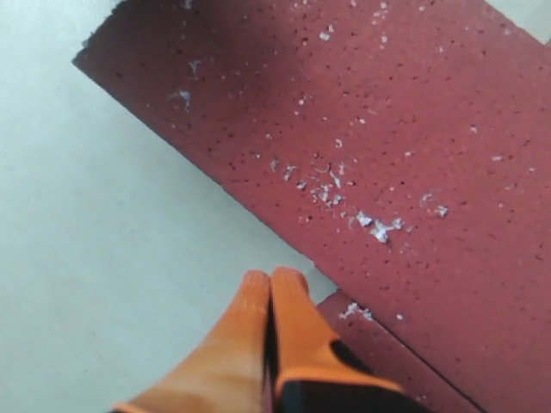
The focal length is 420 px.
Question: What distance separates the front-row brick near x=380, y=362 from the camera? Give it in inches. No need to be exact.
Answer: Around 6 inches.

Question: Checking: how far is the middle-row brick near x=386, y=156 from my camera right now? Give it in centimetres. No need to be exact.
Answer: Around 16 centimetres.

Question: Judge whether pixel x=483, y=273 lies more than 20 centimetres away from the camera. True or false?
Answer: False.

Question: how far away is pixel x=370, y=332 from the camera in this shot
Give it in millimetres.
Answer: Around 163 millimetres.

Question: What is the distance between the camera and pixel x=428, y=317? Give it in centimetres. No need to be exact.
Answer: Around 16 centimetres.

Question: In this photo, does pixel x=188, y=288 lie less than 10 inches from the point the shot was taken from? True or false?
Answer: True.

